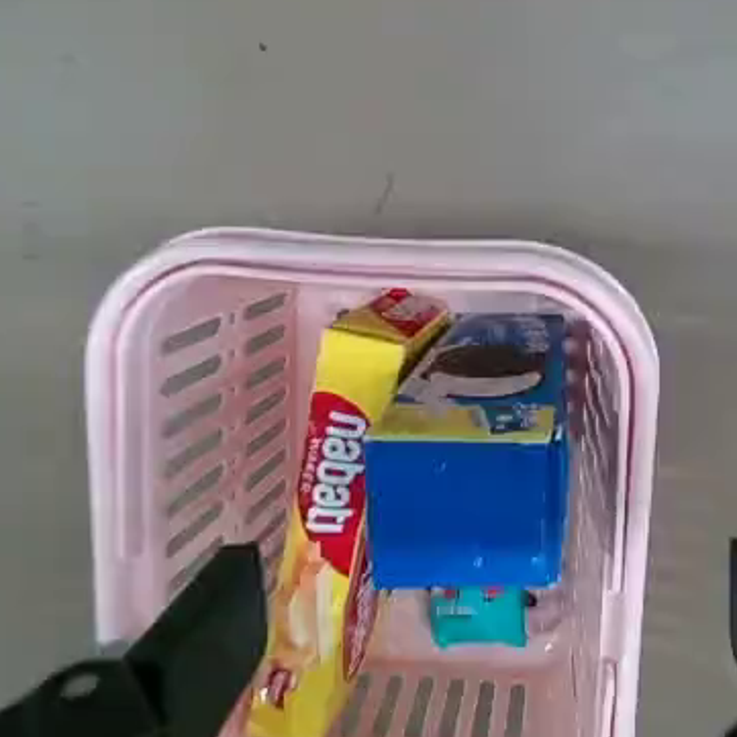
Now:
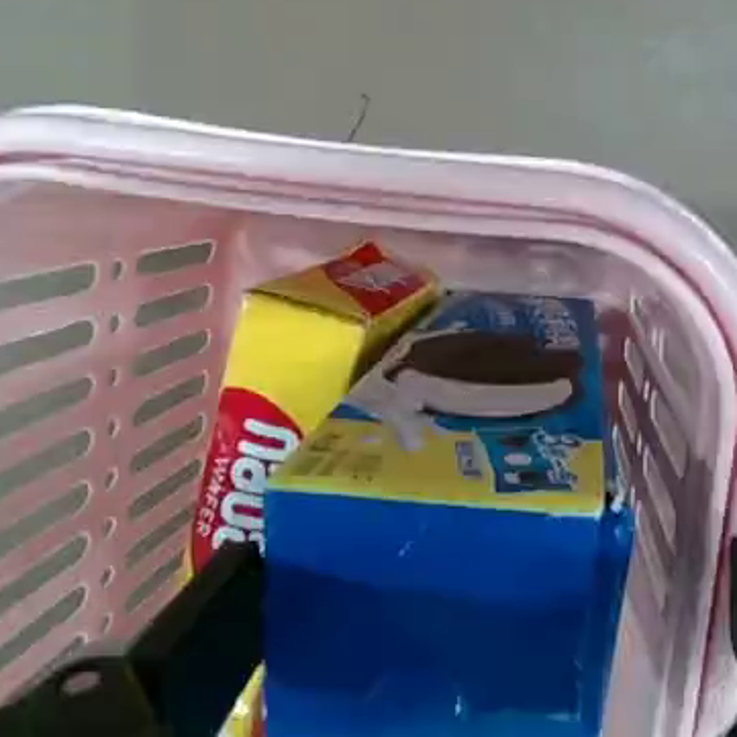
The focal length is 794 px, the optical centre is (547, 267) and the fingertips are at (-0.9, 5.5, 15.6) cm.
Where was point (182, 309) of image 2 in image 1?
[270, 341]
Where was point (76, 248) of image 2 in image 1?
[212, 307]
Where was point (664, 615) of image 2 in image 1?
[605, 511]
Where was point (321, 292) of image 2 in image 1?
[372, 325]
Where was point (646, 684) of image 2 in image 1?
[599, 560]
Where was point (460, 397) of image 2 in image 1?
[469, 386]
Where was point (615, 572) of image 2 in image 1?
[559, 473]
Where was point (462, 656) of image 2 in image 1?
[476, 524]
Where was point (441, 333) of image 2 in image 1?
[456, 346]
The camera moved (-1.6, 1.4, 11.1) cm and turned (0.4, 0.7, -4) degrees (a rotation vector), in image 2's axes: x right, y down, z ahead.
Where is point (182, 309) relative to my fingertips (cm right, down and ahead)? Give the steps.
In image 1: (270, 341)
Lens distortion: small
Corrected for the turn = (270, 341) rotated by (-0.4, -0.7, 4) degrees = (254, 327)
Shift in x = 254 - 182 = 72 px
Pixels from centre = 254 - 547 = -293 px
Depth = (focal length · move right - pixels from centre · move ahead) / shift = (794 · (-1.6) - (-293) · 11.1) / 72 = (-1270.4 - (-3252.3)) / 72 = 1981.9 / 72 = 27.5 cm
Right of the camera = (x - centre x) · depth / focal length = (182 - 547) · 27.5 / 794 = -12.6 cm
Down from the camera = (y - centre y) · depth / focal length = (309 - 267) · 27.5 / 794 = 1.5 cm
From the fingertips = (right, down, depth) - fingertips = (-12.6, 1.5, 27.5) - (-0.9, 5.5, 15.6) = (-11.7, -4.0, 11.9) cm
Is that point where the fingertips would close? no
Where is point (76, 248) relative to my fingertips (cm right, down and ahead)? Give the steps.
In image 1: (212, 307)
Lens distortion: small
Corrected for the turn = (212, 307) rotated by (-0.4, -0.7, 4) degrees = (198, 289)
Shift in x = 198 - 76 = 122 px
Pixels from centre = 198 - 547 = -349 px
Depth = (focal length · move right - pixels from centre · move ahead) / shift = (794 · (-1.6) - (-349) · 11.1) / 122 = (-1270.4 - (-3873.9)) / 122 = 2603.5 / 122 = 21.3 cm
Right of the camera ≈ -12.8 cm
Down from the camera ≈ -0.5 cm
From the fingertips = (right, down, depth) - fingertips = (-12.8, -0.5, 21.3) - (-0.9, 5.5, 15.6) = (-11.9, -6.0, 5.7) cm
Is that point where the fingertips would close? no
